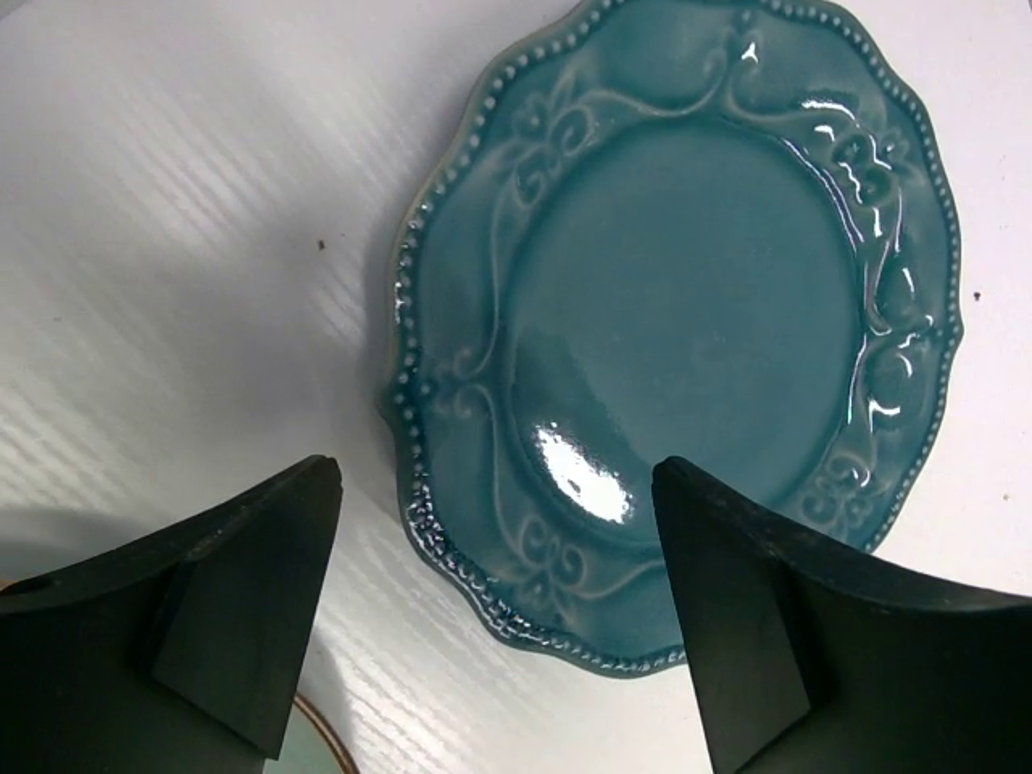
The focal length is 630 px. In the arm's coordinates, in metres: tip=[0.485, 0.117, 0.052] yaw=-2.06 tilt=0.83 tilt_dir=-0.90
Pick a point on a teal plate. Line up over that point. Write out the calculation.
Teal plate: at (679, 242)
Where the gripper would land: (474, 450)
Offset right in the image ≈ 0.065 m
Offset up in the image ≈ 0.055 m
Image right, in the arm's axes = (cos(yaw), sin(yaw)) = (cos(-2.06), sin(-2.06)) = (-0.470, -0.883)
Image up, in the arm's axes = (-sin(yaw), cos(yaw)) = (0.883, -0.470)
Move = offset right * image right + offset up * image up = 0.065 * (-0.470, -0.883) + 0.055 * (0.883, -0.470) = (0.018, -0.083) m
New position = tip + move = (0.485, 0.117) + (0.018, -0.083) = (0.503, 0.034) m
Length of the move = sqrt(0.018^2 + (-0.083)^2) = 0.085 m
Lined up before the move (within 0.02 m)? 0.085 >= 0.02, so no
